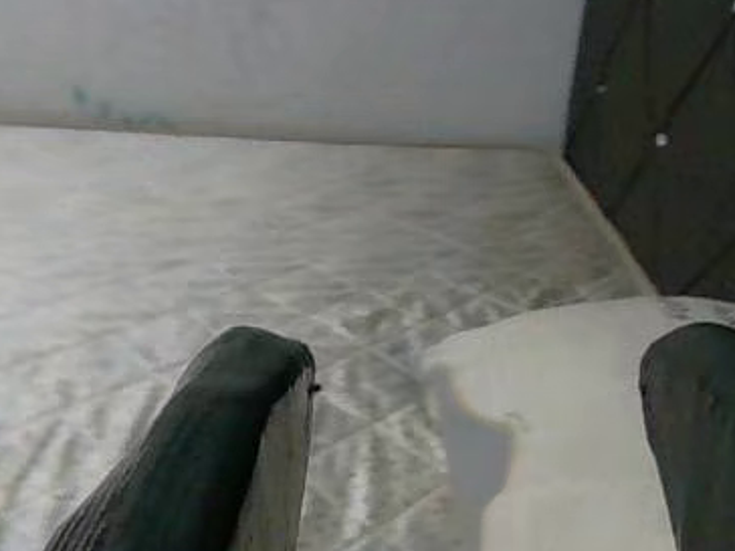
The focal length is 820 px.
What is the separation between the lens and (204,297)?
36.72 inches

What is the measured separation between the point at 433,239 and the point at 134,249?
37.9 cm

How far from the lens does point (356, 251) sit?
1.054 meters

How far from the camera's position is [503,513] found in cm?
49.9

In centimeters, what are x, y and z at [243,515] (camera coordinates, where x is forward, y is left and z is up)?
(6.9, 1.0, -2.0)

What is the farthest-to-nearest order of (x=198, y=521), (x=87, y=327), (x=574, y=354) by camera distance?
(x=87, y=327), (x=574, y=354), (x=198, y=521)

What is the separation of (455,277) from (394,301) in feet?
0.323

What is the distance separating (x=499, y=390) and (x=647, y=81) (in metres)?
0.621

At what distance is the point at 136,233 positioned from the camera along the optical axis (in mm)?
1074

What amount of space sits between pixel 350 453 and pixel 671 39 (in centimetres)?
64.3

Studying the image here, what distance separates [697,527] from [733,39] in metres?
0.863

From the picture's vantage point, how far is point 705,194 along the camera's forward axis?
34.67 inches

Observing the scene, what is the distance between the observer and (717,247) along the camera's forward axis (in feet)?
2.789

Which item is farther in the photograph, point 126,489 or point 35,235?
point 35,235

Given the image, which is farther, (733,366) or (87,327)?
(87,327)

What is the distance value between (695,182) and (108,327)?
658mm

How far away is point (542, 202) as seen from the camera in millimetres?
1222

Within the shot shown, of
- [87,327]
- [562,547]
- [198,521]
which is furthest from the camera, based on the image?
[87,327]

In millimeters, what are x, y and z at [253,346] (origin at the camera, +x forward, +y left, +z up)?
(91, 12, -8)

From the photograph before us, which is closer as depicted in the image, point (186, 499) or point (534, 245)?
point (186, 499)

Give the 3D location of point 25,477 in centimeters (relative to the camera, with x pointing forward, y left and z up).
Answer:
(66.9, 27.3, -16.2)

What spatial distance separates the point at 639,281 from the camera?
1.007 m

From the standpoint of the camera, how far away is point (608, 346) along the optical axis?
1.954 ft
